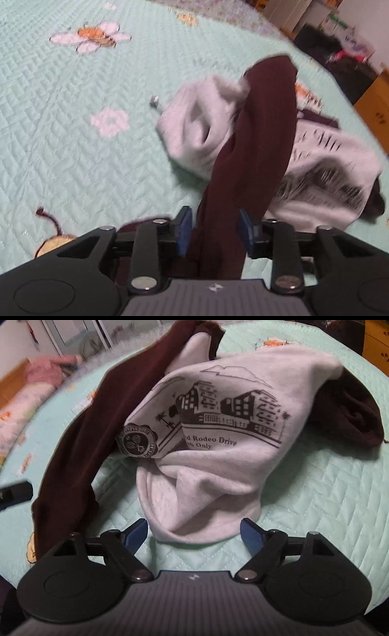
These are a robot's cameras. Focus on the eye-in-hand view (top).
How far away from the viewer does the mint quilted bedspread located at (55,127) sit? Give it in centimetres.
26.5 cm from the camera.

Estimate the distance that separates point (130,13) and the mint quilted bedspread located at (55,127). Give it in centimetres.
Roughly 48.7 cm in a straight line.

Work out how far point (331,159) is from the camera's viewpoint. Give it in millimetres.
Roughly 273 mm.

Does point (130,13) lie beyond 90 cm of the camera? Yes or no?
No.

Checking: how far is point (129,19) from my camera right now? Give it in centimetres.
55.3 cm.

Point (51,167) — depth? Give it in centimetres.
Looks like 23.1 cm.

